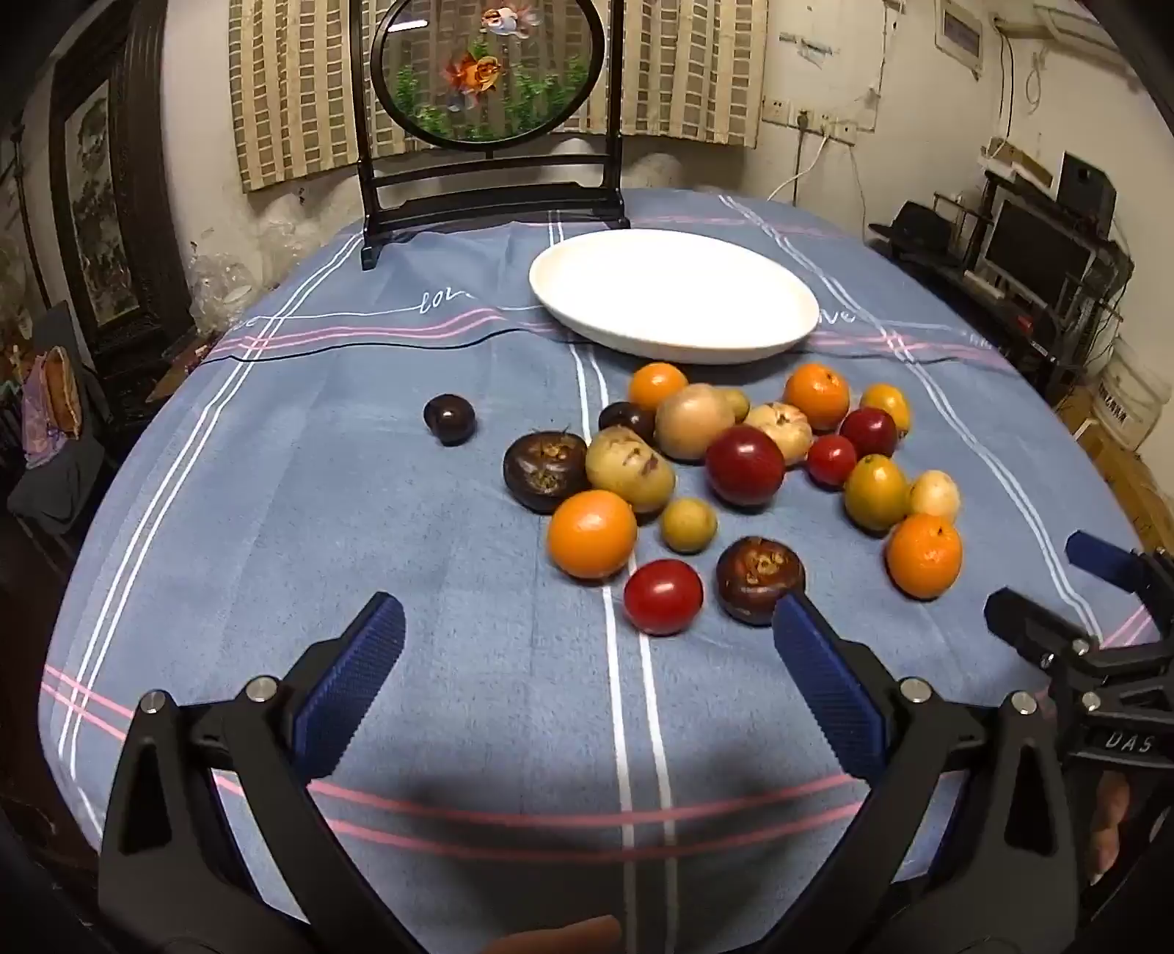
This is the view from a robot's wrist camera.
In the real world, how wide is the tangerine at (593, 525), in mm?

37 mm.

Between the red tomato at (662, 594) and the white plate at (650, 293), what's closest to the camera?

The red tomato.

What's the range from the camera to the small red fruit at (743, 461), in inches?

8.1 in.

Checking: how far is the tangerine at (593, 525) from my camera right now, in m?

0.181 m.

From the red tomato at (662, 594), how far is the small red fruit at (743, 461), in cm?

7.8 cm.

